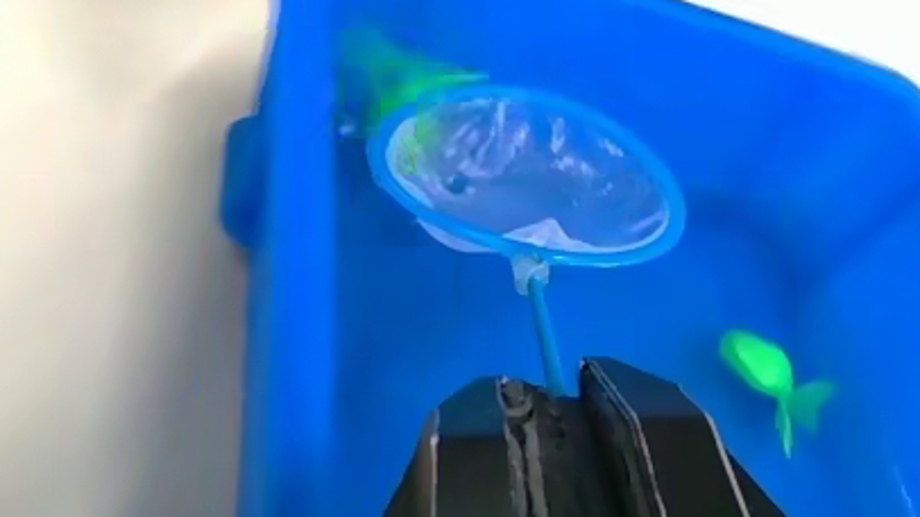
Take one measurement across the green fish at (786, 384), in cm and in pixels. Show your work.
Actual span: about 3.2 cm
Opposite edges: (753, 334), (814, 427)
Span in the image = sqrt((814 - 753)^2 + (427 - 334)^2) = 111 px
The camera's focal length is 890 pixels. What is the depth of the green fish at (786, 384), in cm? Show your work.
Distance = focal length * actual span / span in the image = 890 * 3.2 / 111 = 25.7 cm
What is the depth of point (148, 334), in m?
0.199
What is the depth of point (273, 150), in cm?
18.7
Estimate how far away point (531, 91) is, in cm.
21.6
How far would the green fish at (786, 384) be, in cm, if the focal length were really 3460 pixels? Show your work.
Distance = focal length * actual span / span in the image = 3460 * 3.2 / 111 = 99.7 cm
